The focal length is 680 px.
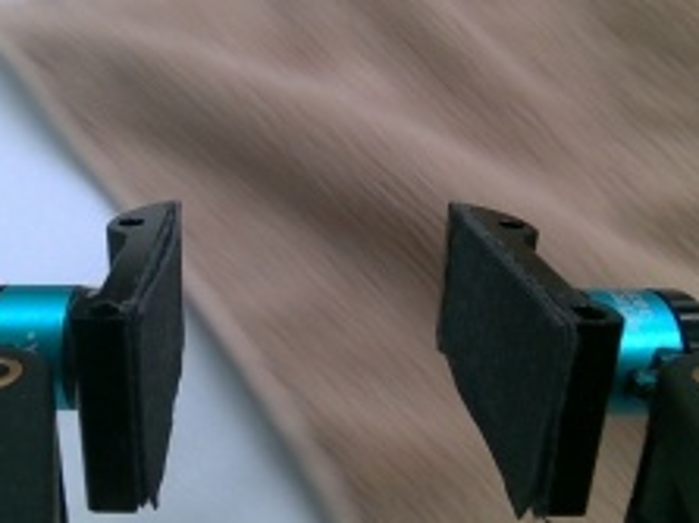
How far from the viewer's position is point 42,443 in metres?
0.058

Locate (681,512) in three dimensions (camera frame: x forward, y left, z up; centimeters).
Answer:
(7.6, -3.3, -2.5)

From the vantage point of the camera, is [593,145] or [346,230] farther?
[593,145]

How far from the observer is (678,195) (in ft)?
0.736

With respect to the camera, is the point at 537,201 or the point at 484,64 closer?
the point at 537,201

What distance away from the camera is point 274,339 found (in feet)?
0.574

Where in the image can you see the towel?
(556, 70)

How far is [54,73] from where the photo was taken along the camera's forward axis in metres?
0.202

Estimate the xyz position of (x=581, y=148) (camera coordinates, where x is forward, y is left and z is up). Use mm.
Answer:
(227, -72, 36)

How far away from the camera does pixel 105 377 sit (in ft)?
0.241

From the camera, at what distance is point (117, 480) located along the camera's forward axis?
77 mm

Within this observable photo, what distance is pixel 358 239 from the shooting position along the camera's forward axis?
0.636 feet

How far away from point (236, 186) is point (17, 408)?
0.138m

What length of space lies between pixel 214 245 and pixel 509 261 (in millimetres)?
108

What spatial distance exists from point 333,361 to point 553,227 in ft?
0.259

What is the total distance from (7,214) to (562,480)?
0.509 feet

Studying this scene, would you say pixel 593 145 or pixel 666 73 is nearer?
pixel 593 145

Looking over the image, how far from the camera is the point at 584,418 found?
0.261 feet
